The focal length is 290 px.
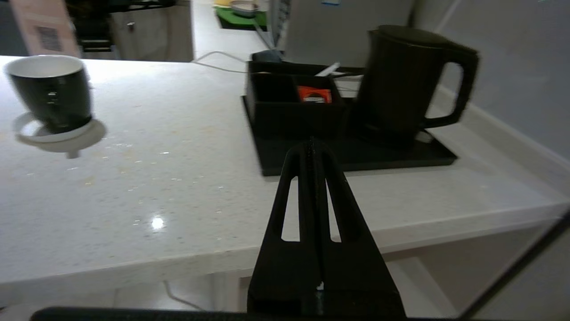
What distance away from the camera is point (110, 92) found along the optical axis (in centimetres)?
56.5

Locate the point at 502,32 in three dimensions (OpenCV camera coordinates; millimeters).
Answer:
(444, -265, 567)

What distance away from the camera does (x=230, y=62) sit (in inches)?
30.37

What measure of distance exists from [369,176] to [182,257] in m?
0.291

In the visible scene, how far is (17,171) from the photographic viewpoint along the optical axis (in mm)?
366

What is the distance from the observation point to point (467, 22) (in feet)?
2.074

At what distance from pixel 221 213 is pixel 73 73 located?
291 millimetres

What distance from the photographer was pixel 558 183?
47.0 cm

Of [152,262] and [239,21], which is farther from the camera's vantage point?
[239,21]

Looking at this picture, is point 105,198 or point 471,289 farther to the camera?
point 471,289

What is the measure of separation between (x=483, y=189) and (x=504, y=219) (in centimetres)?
5.3

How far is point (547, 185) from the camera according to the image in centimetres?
47.7

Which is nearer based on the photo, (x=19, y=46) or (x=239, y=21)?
(x=239, y=21)

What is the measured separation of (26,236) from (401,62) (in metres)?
0.527

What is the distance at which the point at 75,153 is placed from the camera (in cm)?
40.8

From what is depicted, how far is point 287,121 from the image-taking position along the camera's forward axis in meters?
0.483

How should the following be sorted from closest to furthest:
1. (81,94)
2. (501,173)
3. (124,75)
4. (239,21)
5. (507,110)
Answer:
(81,94) < (501,173) < (507,110) < (124,75) < (239,21)

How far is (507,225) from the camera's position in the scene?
0.444 m

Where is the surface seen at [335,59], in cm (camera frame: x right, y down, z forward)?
(13.9, -28.4, 77.9)

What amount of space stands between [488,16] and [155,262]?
0.757 m

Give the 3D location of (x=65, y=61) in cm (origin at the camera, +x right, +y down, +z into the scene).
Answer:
(-33.8, -15.7, 43.4)

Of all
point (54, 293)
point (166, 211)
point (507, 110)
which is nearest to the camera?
point (54, 293)

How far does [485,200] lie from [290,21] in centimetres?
56.0
